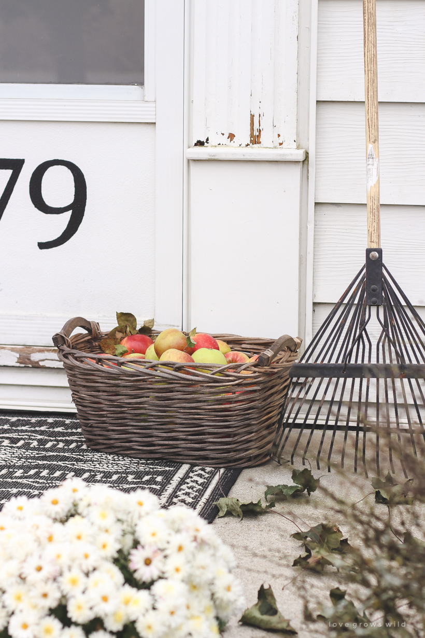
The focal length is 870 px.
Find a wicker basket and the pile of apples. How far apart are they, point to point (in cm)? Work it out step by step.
Wicker basket: at (177, 399), depth: about 173.4 cm
Pile of apples: at (182, 348), depth: about 185.8 cm
Difference across the image: about 9.7 cm
Depth difference = 185.8 - 173.4 = 12.4 cm
Total distance = sqrt(difference across the image^2 + depth difference^2) = sqrt(9.7^2 + 12.4^2) = 15.7 cm
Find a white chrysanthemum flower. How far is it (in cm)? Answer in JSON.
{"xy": [146, 563], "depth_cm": 116.2}
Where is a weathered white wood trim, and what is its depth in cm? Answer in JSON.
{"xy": [244, 154], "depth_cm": 205.4}
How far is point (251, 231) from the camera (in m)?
2.09
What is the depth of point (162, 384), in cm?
173.8
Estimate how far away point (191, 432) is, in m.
1.76
